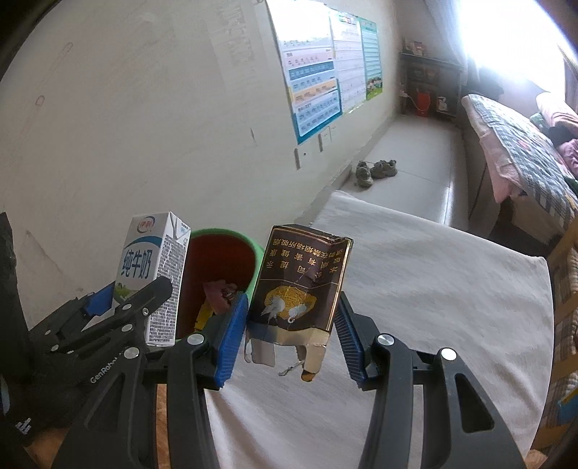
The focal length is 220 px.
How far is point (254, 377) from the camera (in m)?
0.25
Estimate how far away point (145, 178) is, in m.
0.39
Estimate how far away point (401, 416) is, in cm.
4.0
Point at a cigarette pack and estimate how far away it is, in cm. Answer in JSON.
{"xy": [299, 281], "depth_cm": 11.1}
